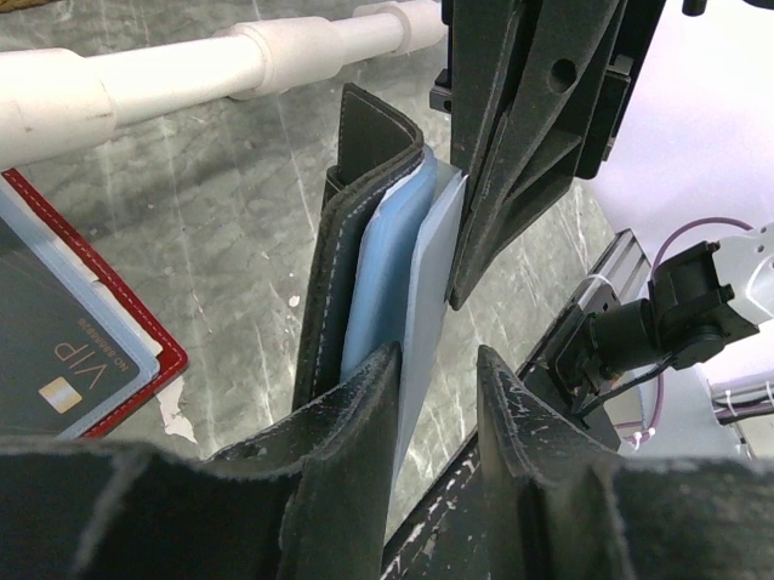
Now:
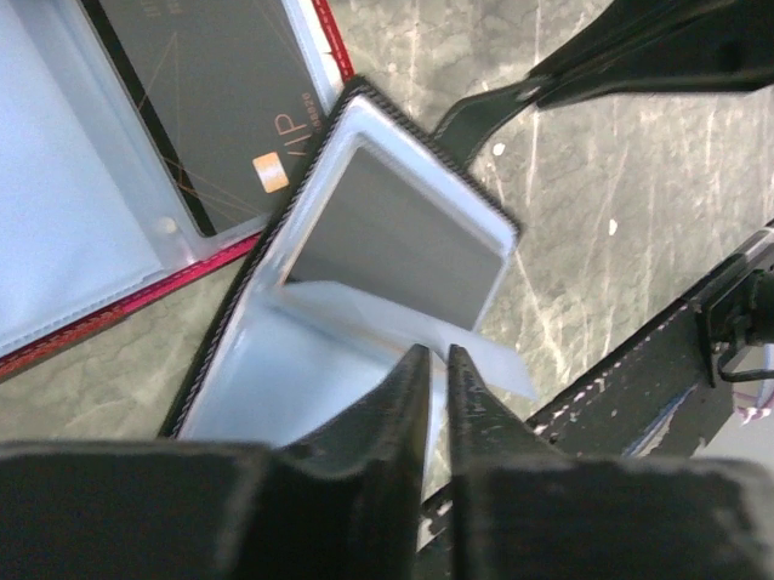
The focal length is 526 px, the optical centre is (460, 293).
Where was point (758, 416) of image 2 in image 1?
[647, 438]
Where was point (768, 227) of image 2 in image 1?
[592, 274]
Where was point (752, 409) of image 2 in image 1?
[638, 434]
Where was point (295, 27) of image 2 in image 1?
[58, 271]
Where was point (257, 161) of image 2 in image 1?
[44, 390]
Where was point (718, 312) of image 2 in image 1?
[566, 361]
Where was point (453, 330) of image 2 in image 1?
hidden
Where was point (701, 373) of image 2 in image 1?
[572, 419]
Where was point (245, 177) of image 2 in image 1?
[34, 408]
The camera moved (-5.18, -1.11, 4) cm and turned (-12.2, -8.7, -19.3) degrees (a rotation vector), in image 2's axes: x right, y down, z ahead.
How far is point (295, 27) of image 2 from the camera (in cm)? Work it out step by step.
Match in image 1: (58, 271)
Lens distortion: small
Corrected for the turn = (58, 271) rotated by (12.2, 8.7, 19.3) degrees = (199, 50)
Shift in x = 199 - 295 = -96 px
Pixels from centre = 199 - 460 = -261 px
Depth = (focal length * move right - pixels from centre * move ahead) / shift = (526 * (-5.18) - (-261) * 4) / (-96) = (-2724.68 - (-1044)) / (-96) = -1680.68 / (-96) = 17.5 cm
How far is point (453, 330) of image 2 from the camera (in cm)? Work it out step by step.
Match in image 1: hidden, so can't triangulate
Depth ~ 22.2 cm
